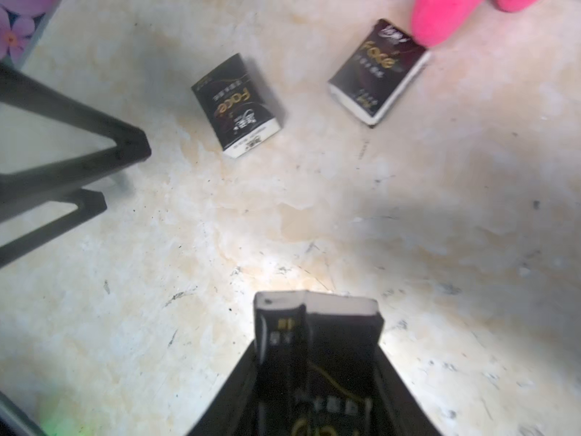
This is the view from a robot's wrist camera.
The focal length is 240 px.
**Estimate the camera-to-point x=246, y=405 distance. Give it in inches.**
2.6 in

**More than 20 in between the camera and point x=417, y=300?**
no

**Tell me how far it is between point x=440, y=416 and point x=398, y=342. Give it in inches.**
2.0 in

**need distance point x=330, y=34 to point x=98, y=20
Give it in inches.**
8.8 in

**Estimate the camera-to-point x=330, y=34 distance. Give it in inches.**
7.9 in

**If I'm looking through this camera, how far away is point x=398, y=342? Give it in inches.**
6.8 in

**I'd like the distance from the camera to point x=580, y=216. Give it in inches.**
6.2 in

